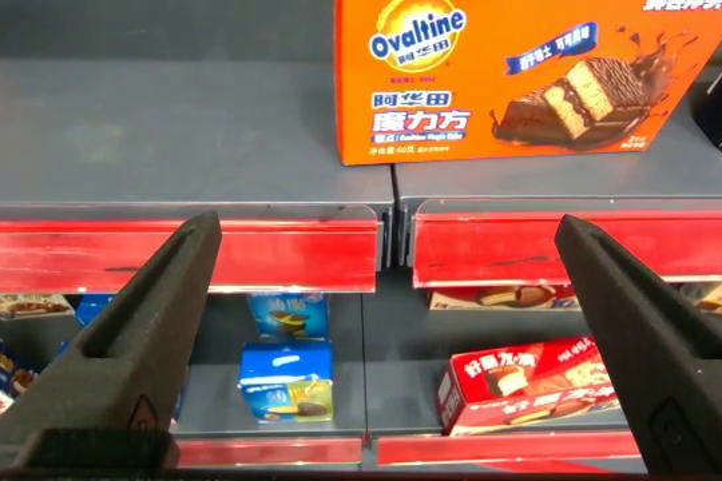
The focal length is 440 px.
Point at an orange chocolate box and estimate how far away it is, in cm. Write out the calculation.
Location: (538, 80)
Opposite edges: (336, 82), (690, 82)
Size in pixels = 690 - 336 = 354 px
Real size ~ 17.5 cm
Depth = focal length * real size / size in pixels = 440 * 17.5 / 354 = 21.8 cm
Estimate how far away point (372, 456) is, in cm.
54.8
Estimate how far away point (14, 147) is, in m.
0.247
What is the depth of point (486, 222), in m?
0.221
